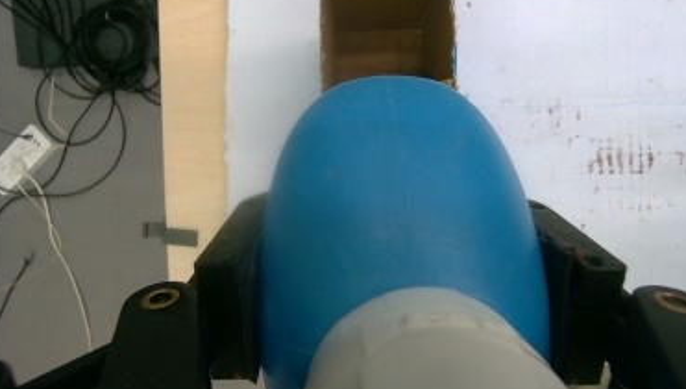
<question>Let me check the distance from the bottle at x=392, y=213 to the box at x=387, y=23. Give it in m.</question>
<answer>0.403 m</answer>
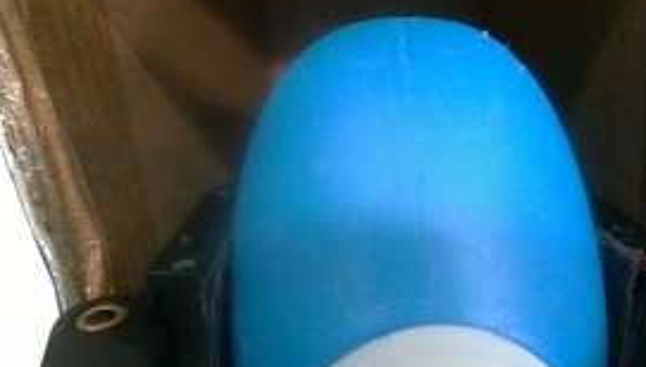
<question>Let me check the distance from the spot at pixel x=60, y=3 to the spot at pixel x=77, y=15. Give it in m.</question>
<answer>0.004 m</answer>
